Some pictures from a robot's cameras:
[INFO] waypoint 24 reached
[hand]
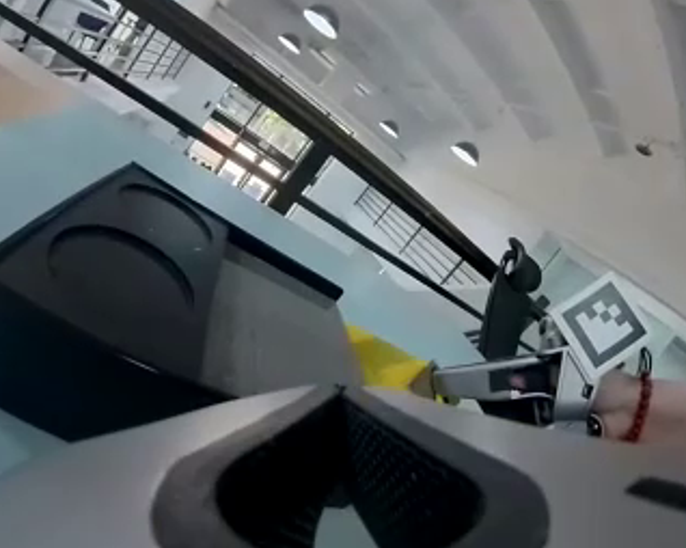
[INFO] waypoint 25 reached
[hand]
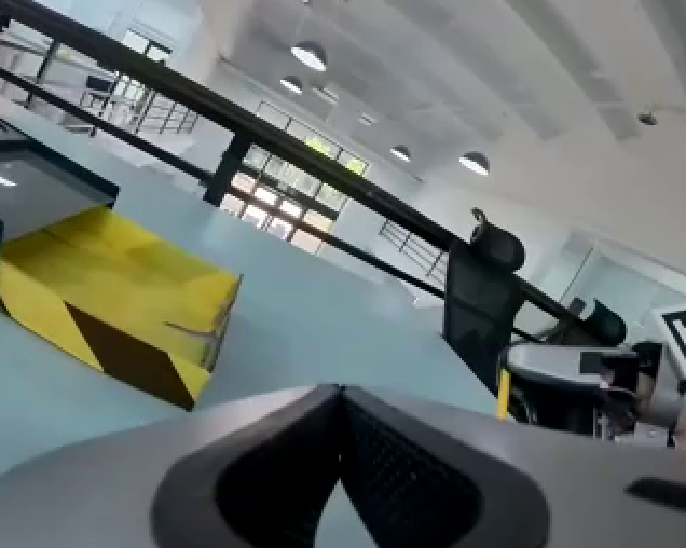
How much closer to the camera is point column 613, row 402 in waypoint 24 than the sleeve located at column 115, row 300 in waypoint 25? 0.3 feet.
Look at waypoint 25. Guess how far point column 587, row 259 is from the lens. 16.3 feet.
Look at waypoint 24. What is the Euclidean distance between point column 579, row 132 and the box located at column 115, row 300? 18.2 feet.
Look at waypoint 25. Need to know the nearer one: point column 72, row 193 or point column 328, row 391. Point column 328, row 391.
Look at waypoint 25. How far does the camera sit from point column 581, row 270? 16.4 feet.
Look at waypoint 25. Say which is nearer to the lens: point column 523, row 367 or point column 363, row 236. Point column 523, row 367.
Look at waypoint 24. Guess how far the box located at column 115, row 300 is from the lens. 0.4 feet.
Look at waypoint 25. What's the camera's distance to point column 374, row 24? 12.2 feet.
